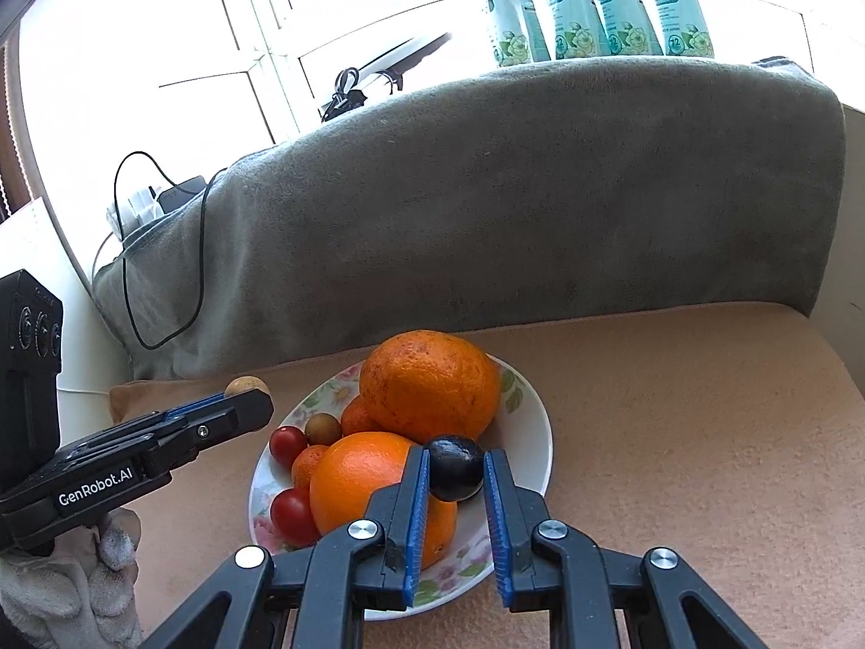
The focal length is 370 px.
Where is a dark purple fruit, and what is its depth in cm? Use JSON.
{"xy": [456, 476], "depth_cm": 11.8}
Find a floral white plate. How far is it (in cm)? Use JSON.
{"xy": [530, 407], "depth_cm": 19.0}
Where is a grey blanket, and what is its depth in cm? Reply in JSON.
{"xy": [540, 198], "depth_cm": 19.7}
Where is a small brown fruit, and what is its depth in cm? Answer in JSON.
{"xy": [323, 429], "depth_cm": 21.5}
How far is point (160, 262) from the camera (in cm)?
26.0
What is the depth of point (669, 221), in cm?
18.8
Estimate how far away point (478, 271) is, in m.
0.239
